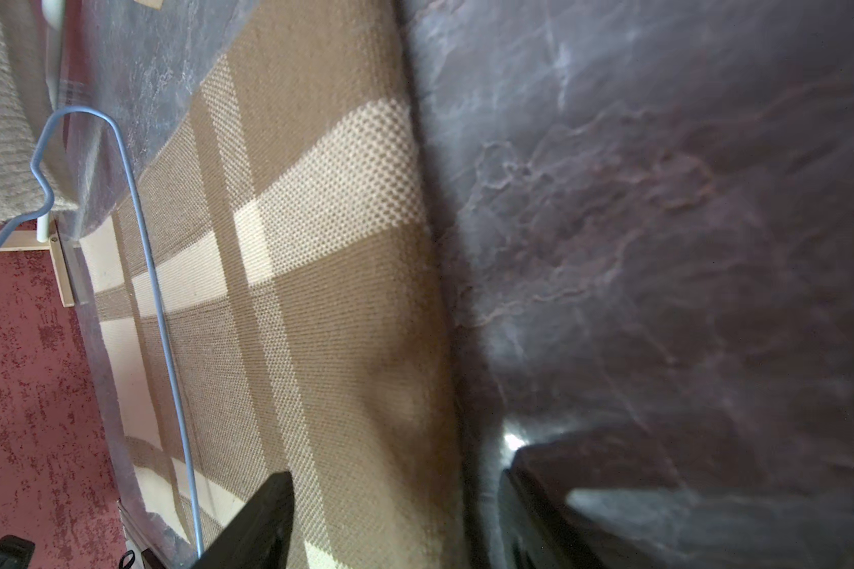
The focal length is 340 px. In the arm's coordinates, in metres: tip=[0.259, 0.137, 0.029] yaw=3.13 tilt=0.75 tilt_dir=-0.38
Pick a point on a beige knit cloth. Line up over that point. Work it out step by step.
Beige knit cloth: at (280, 186)
Where the gripper would land: (413, 475)
Gap right in the image ≈ -0.065 m
Gap up in the image ≈ 0.080 m
Image right, in the arm's axes = (cos(yaw), sin(yaw)) = (cos(3.13), sin(3.13)) = (-1.000, 0.012)
Image up, in the arm's axes = (-sin(yaw), cos(yaw)) = (-0.012, -1.000)
Move = gap right × image right + gap up × image up = -0.065 × (-1.000, 0.012) + 0.080 × (-0.012, -1.000) = (0.064, -0.081) m
Goal = tip + move = (0.259, 0.137) + (0.064, -0.081) = (0.323, 0.056) m
Length of the move = √(0.064² + (-0.081)²) = 0.103 m
Lined up already (within 0.02 m)? 0.103 ≥ 0.02, so no
